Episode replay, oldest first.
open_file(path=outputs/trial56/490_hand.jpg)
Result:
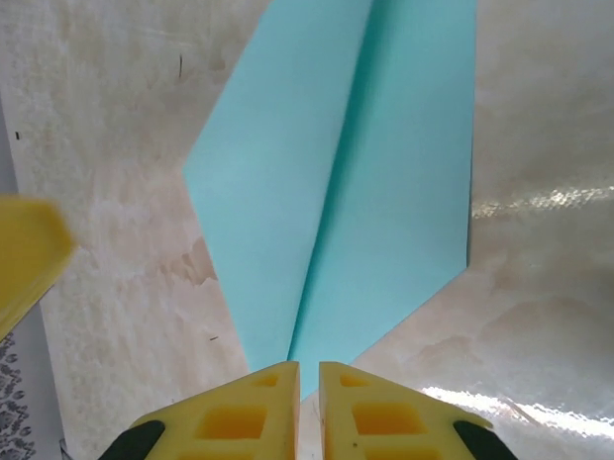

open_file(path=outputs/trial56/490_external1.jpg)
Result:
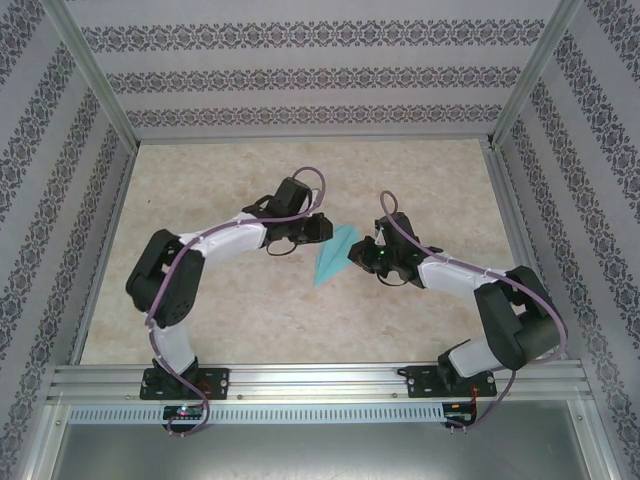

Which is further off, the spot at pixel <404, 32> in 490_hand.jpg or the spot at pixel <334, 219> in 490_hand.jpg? The spot at pixel <334, 219> in 490_hand.jpg
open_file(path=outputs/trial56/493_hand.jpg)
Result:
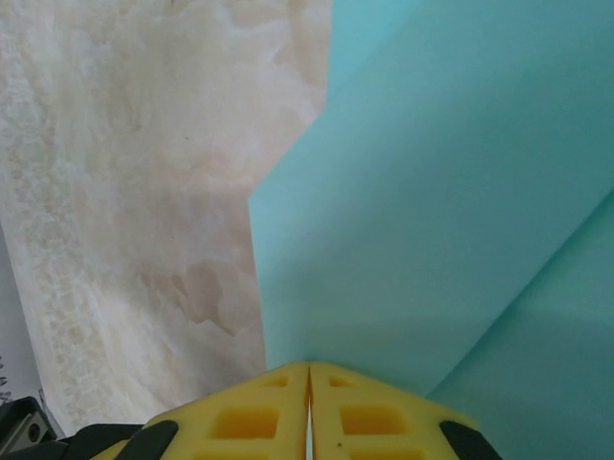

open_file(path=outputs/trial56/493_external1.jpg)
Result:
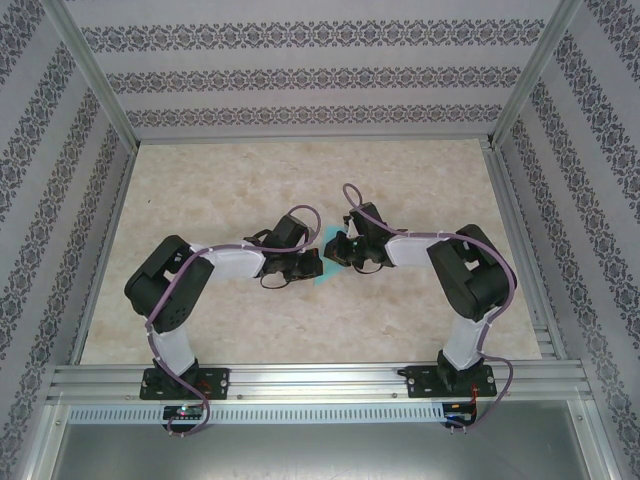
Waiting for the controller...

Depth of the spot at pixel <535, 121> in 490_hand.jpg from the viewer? 0.102 meters
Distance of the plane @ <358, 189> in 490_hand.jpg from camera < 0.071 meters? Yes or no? No
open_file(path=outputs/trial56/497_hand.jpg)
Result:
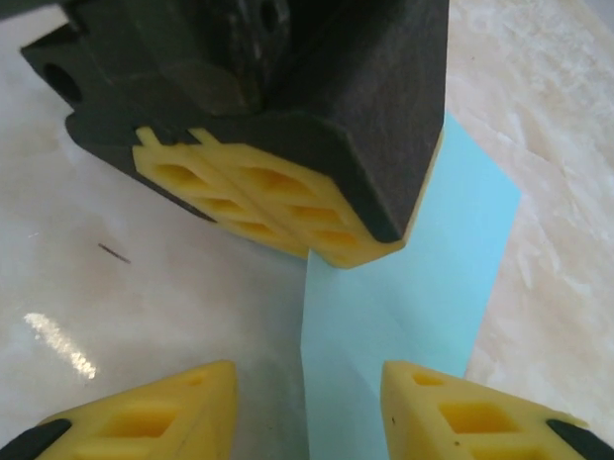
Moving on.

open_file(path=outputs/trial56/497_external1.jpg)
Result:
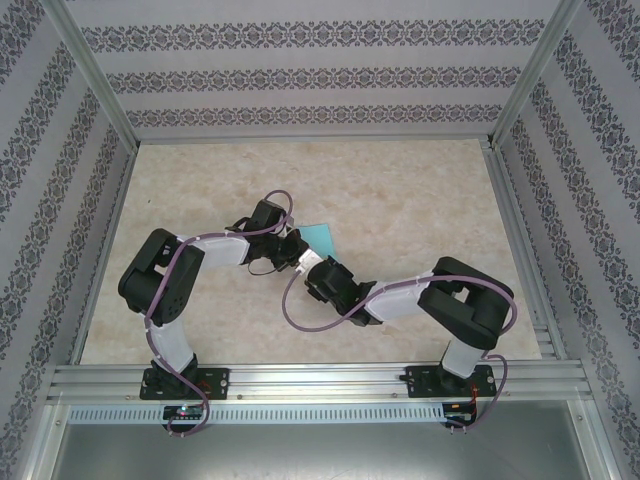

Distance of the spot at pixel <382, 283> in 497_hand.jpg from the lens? 0.148 meters
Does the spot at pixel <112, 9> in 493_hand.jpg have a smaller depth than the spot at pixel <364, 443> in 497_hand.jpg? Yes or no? No
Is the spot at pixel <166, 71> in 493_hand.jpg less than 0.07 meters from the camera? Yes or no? No
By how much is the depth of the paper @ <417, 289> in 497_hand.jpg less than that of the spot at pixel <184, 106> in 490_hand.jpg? 0.064 meters
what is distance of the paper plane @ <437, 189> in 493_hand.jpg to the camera 0.072 meters
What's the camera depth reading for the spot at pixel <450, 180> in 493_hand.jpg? 0.071 meters
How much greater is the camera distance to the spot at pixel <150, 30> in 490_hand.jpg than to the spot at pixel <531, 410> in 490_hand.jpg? 0.124 meters
